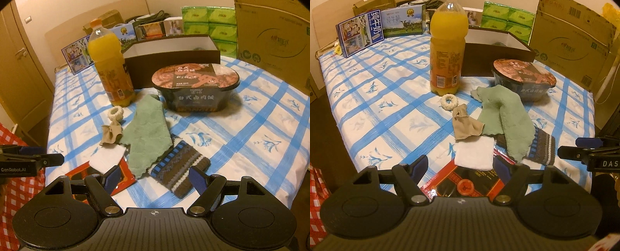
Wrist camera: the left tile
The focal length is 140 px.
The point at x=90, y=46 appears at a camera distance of 0.302 metres.
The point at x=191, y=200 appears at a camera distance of 0.217 metres.
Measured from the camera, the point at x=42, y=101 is 1.480 metres away.
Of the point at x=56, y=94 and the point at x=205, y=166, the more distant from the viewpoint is the point at x=56, y=94.
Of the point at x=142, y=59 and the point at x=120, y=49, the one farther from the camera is the point at x=142, y=59.
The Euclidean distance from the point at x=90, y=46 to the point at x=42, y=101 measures 1.795 metres.
